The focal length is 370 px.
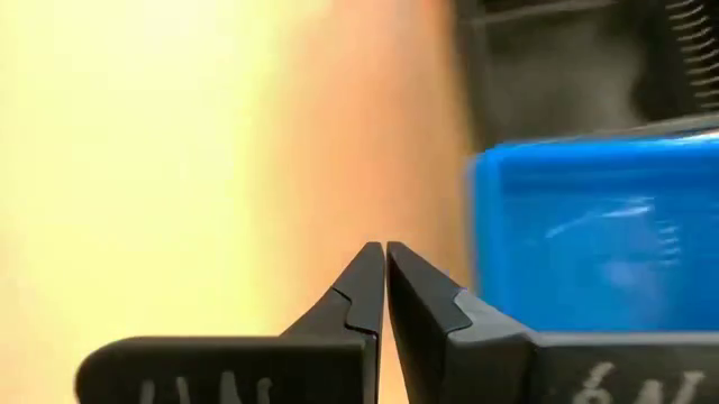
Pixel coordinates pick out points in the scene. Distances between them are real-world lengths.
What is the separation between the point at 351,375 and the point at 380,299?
37 mm

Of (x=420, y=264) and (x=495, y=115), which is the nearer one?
(x=420, y=264)

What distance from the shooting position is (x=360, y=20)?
0.302m

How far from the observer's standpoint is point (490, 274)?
17.2 centimetres

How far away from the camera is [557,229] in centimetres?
23.3

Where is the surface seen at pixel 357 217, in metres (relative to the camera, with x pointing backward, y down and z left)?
(-0.270, 0.010, 0.001)

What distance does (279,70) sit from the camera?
293 mm

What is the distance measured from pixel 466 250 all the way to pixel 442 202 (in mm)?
33

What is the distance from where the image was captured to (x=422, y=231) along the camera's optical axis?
0.746 feet

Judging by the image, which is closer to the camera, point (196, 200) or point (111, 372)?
point (111, 372)

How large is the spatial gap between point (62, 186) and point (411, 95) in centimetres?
27.0

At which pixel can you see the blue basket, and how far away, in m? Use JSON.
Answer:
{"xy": [595, 226], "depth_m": 0.232}

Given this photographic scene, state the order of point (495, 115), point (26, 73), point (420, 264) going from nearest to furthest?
1. point (420, 264)
2. point (495, 115)
3. point (26, 73)

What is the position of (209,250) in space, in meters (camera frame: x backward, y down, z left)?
(-0.267, 0.035, 0.110)

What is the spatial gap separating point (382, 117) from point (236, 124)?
11.4 centimetres

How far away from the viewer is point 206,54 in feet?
0.972

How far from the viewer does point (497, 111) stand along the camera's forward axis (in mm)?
245

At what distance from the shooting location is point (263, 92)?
29.0 cm
